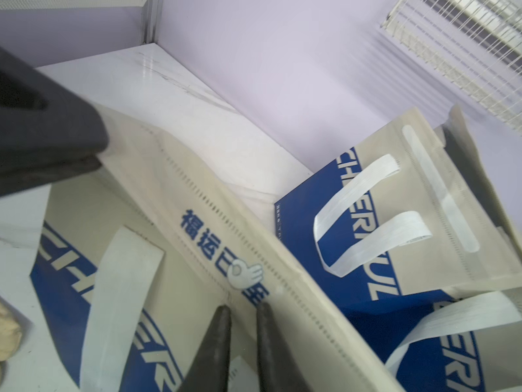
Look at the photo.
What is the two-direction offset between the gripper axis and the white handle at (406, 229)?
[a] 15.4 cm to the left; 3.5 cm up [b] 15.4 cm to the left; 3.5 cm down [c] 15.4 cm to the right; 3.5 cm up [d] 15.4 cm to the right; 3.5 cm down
d
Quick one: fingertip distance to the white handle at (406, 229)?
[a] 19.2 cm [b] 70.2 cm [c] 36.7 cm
a
